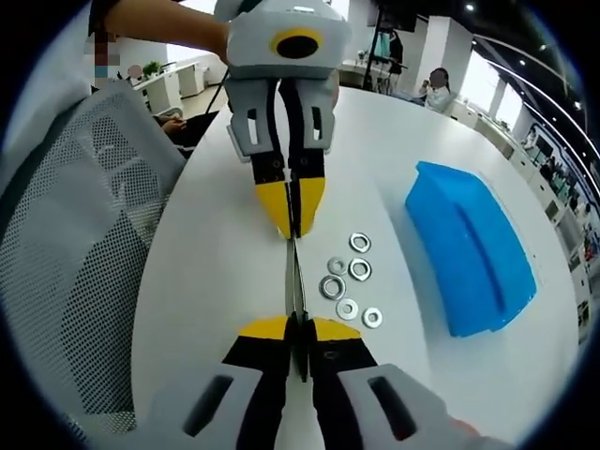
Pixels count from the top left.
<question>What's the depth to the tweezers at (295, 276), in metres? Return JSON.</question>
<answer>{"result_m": 0.143}</answer>
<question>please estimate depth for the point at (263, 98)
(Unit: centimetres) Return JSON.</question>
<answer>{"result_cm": 11.4}</answer>
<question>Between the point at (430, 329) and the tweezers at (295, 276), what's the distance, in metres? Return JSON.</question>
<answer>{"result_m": 0.120}</answer>
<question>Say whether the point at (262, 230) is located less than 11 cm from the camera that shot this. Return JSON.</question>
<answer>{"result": false}</answer>
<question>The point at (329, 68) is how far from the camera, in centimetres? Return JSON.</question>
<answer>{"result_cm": 9.9}</answer>
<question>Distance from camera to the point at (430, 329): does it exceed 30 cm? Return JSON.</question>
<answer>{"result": false}</answer>
